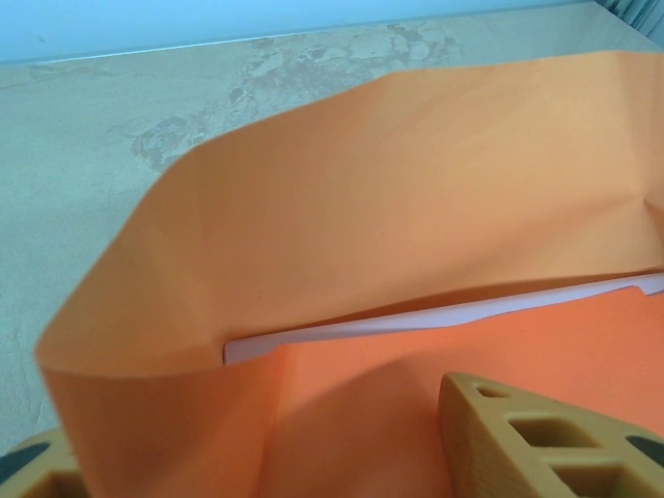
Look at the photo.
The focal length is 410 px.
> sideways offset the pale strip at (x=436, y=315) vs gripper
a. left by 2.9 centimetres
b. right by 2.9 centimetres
b
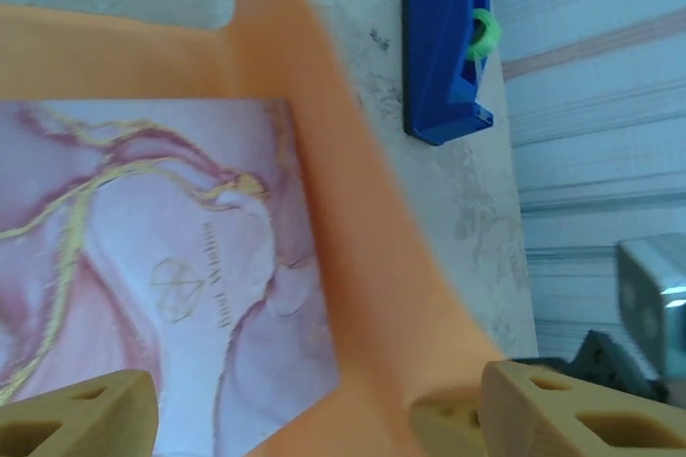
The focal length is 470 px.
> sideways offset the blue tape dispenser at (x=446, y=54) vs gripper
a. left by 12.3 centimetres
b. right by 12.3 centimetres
b
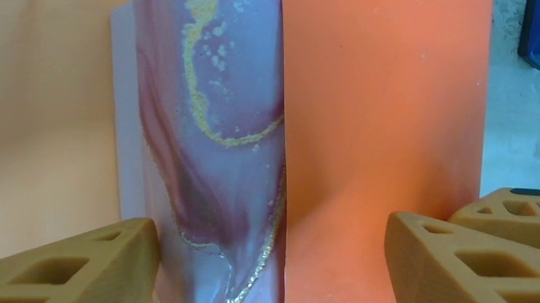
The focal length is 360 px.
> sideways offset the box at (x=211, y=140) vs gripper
left by 1.4 centimetres
